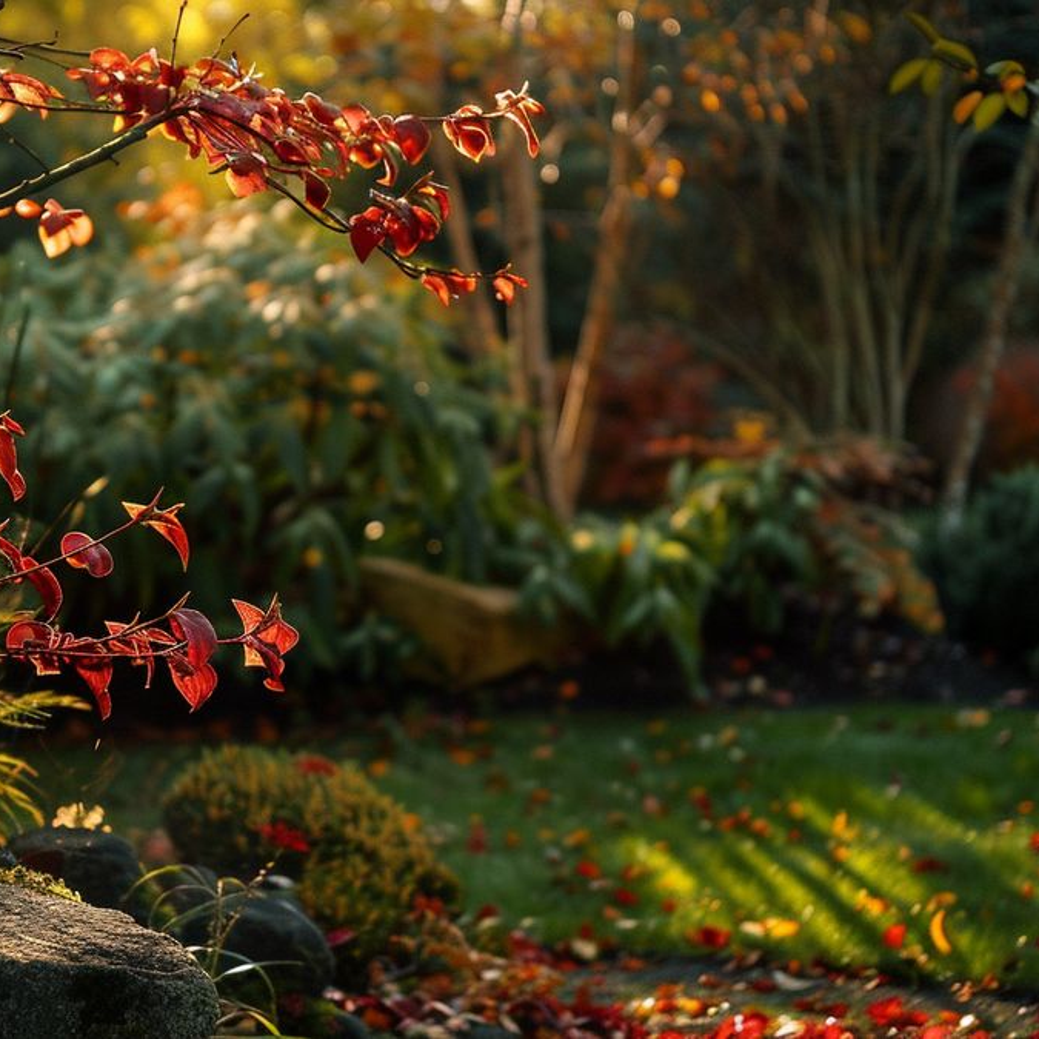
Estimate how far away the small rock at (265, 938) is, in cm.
349.4
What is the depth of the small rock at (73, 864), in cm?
346.7
